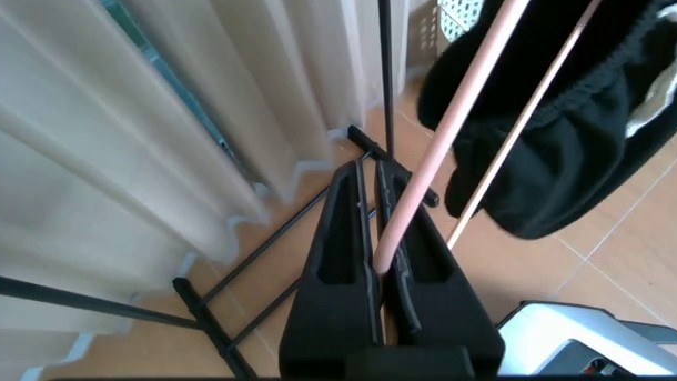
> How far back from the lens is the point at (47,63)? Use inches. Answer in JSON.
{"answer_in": 21.7}
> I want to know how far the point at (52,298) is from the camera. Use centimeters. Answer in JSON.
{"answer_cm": 55.2}
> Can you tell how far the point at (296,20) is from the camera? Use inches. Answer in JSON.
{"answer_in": 33.9}
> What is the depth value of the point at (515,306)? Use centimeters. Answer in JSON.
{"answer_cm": 100.2}
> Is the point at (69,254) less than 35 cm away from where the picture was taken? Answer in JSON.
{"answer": false}
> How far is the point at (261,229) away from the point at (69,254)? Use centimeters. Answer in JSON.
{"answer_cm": 53.4}
